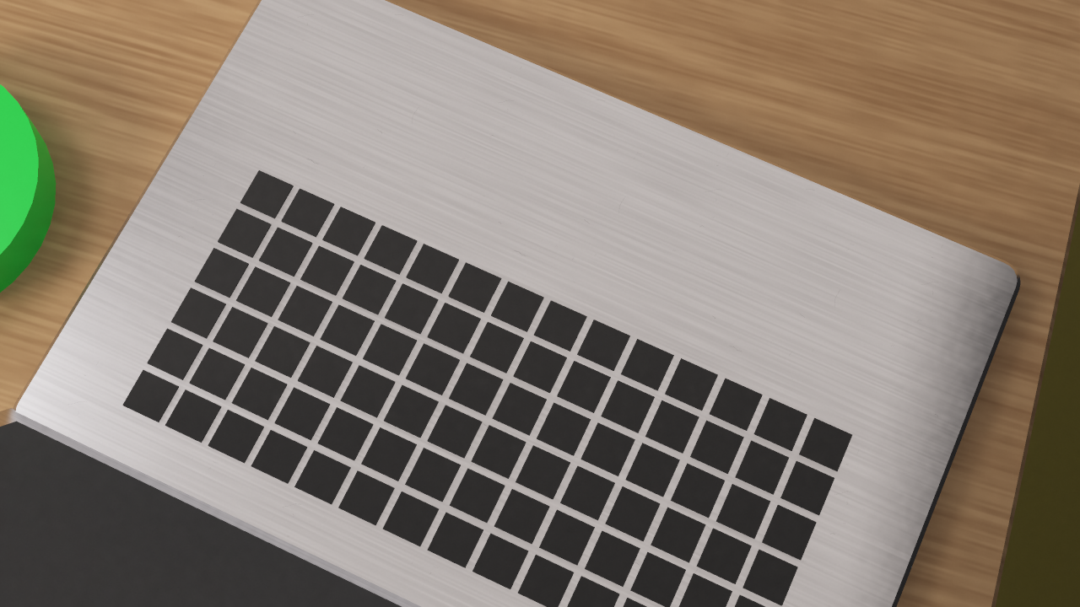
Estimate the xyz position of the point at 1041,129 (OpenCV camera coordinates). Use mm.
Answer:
(215, -75, 647)

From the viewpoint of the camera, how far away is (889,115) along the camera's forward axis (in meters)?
0.65

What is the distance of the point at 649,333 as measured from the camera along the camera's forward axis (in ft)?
1.98

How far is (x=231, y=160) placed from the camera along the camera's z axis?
625mm

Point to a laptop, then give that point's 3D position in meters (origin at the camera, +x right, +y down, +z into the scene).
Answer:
(485, 353), at (-0.022, 0.020, 0.598)

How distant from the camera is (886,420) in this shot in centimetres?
59.1

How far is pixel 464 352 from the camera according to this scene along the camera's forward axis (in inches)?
23.57

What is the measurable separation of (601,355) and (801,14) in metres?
0.18

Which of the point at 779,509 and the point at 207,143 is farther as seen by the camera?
the point at 207,143

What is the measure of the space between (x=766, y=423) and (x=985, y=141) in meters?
0.16

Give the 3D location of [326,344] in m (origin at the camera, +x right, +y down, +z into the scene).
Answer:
(-0.085, 0.016, 0.599)

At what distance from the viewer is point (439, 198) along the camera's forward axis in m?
0.62

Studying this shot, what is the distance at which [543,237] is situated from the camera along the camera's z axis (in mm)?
615

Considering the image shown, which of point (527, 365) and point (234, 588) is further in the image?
point (527, 365)

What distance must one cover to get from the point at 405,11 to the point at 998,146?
260mm

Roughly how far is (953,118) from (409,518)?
288 mm

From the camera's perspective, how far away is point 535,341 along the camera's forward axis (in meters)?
0.60

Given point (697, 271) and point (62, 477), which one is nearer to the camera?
point (62, 477)
